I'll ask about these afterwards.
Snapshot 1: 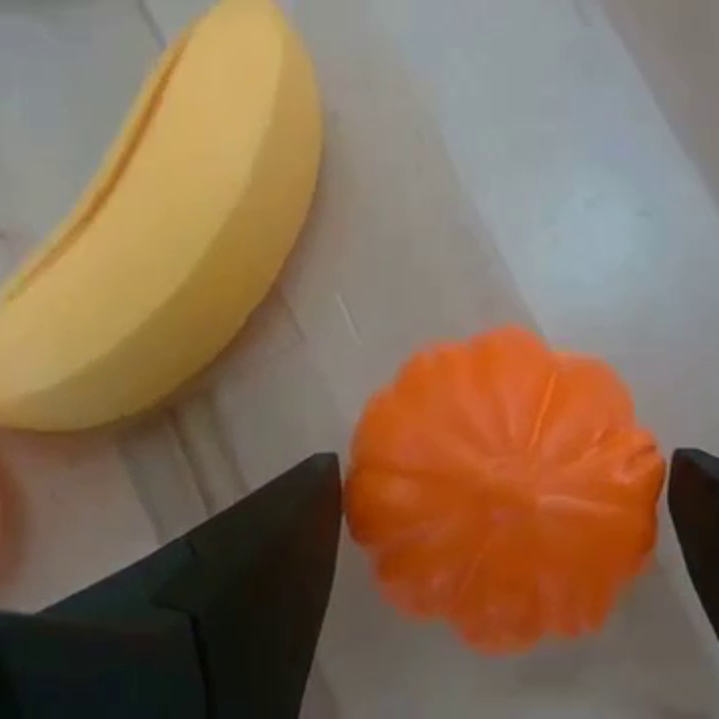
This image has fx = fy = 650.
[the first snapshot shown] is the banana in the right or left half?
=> left
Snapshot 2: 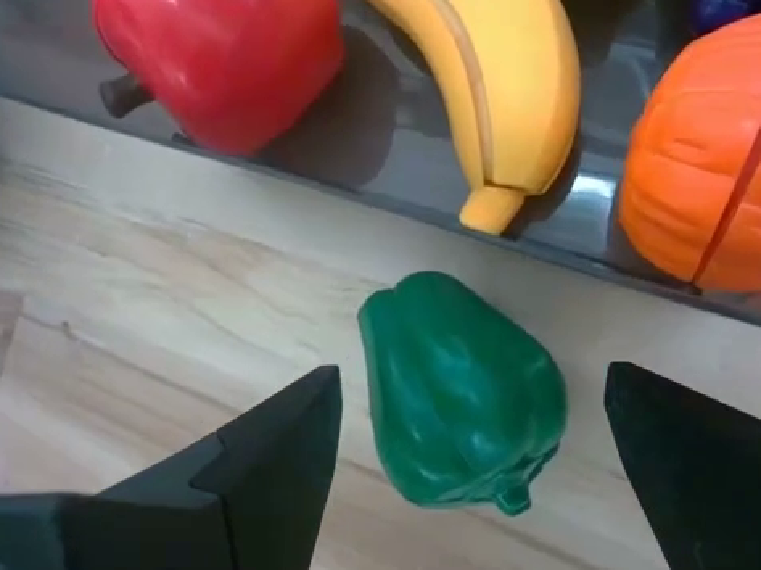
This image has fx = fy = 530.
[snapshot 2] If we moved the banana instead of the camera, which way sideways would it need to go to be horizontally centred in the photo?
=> left
